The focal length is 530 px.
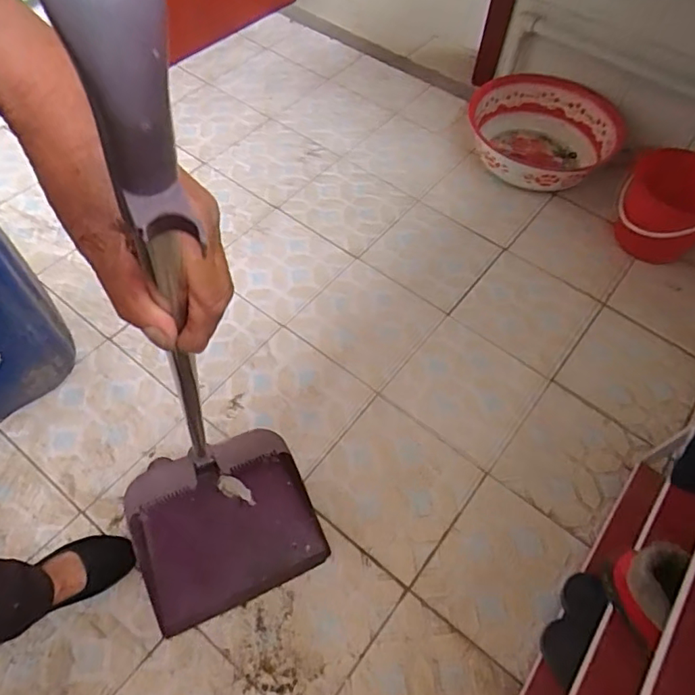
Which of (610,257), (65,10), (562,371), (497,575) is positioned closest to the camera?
(65,10)

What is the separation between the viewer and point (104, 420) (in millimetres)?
988

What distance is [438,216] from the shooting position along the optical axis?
1.291 m

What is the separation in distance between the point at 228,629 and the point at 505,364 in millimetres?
693

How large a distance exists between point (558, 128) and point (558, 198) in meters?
0.259

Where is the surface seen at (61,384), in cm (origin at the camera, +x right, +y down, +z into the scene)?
(-55.1, 7.1, 101.7)

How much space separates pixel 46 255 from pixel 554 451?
1155mm

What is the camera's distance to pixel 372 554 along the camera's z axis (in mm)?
876

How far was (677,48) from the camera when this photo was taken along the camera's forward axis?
3.962 feet

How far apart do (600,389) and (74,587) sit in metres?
0.984

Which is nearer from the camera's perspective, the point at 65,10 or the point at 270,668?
the point at 65,10

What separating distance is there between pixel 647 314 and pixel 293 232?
0.812 metres

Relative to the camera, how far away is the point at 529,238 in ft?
4.103

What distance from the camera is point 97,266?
0.860 feet

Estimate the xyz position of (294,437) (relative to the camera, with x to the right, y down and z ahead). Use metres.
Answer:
(-0.098, 0.167, 0.980)

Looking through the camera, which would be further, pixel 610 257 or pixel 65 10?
pixel 610 257

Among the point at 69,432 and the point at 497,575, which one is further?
the point at 69,432

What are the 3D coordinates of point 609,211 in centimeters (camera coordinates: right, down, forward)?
(62.1, -32.3, 125.3)

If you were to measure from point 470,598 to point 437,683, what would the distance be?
13.2 cm

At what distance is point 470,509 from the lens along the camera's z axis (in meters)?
0.922

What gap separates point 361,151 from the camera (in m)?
1.400

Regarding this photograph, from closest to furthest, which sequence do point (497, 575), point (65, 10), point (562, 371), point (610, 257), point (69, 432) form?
point (65, 10) → point (497, 575) → point (69, 432) → point (562, 371) → point (610, 257)

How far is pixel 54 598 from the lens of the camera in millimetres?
773
